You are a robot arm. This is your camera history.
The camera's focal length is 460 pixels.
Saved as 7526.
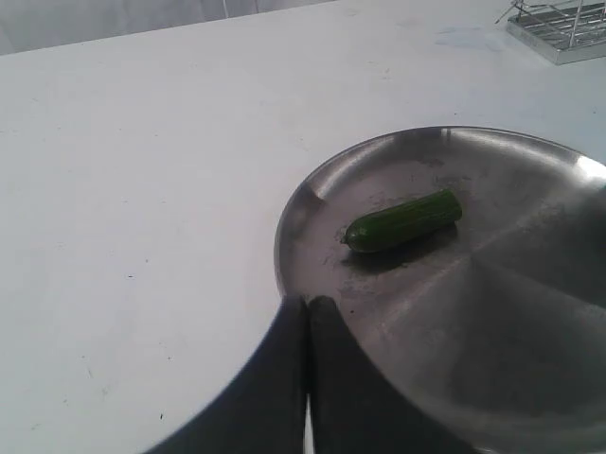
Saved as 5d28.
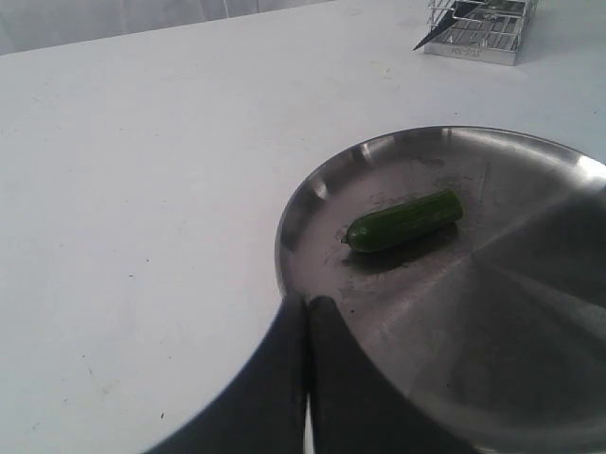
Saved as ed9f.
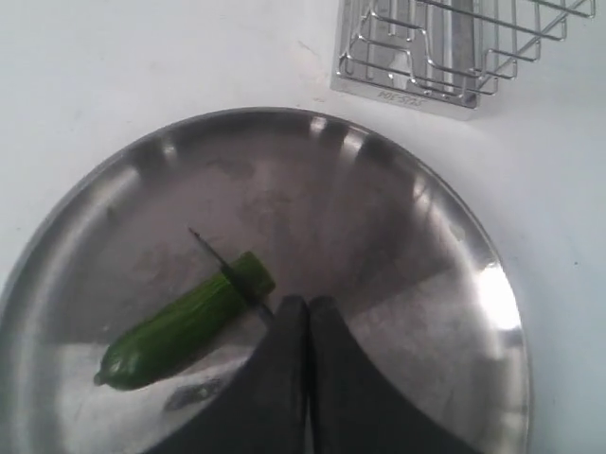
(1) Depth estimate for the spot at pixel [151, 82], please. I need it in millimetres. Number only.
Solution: 281
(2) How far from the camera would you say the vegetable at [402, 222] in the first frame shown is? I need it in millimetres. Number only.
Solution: 305
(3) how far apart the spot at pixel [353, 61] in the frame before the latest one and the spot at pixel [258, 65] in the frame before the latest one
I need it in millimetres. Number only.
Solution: 112
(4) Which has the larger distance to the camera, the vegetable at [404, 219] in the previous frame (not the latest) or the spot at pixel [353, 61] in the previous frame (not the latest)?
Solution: spot at pixel [353, 61] in the previous frame (not the latest)
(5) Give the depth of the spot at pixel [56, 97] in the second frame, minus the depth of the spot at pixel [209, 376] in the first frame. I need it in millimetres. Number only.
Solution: 274
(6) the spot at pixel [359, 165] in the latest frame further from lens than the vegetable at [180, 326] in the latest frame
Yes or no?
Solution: yes
